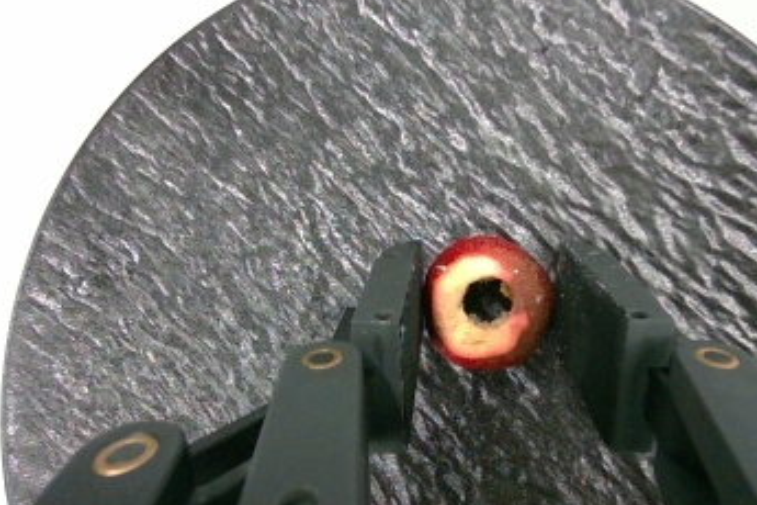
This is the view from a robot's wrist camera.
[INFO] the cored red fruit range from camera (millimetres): 85
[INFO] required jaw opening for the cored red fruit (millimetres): 22
